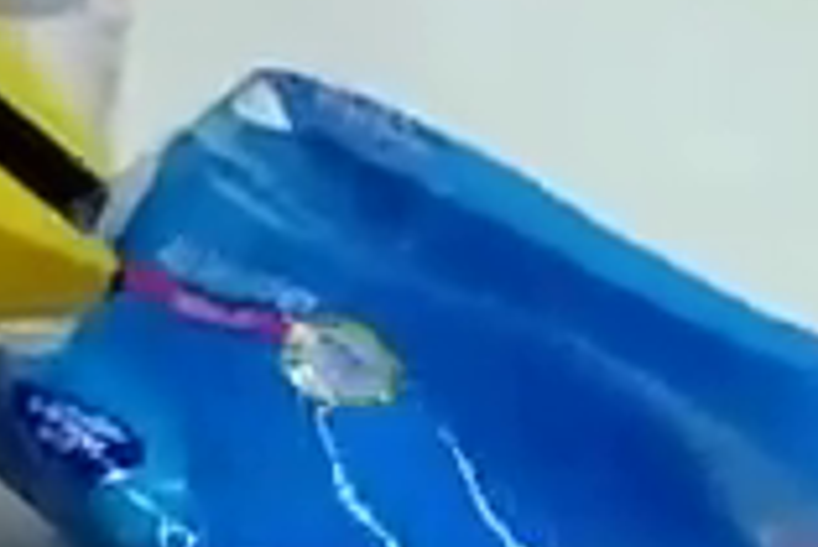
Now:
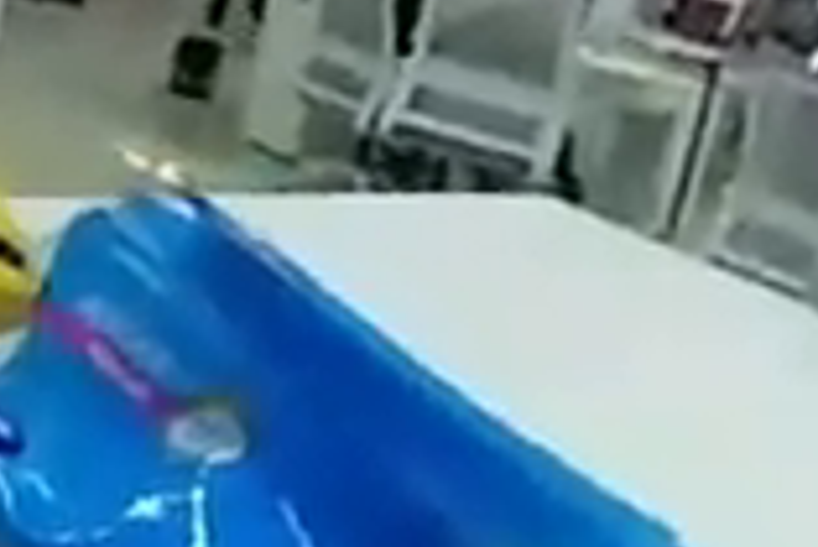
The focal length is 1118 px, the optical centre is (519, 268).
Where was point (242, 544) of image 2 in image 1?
moved
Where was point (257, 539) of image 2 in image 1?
moved
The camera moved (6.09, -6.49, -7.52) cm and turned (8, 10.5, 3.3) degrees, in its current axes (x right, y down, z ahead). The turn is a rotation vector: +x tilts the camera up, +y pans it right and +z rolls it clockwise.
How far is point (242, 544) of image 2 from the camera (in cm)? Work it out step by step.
Match in image 1: it moved, so can't triangulate
Estimated depth ≈ 16.0 cm
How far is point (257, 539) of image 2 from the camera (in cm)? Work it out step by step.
Match in image 1: it moved, so can't triangulate
Estimated depth ≈ 16.0 cm
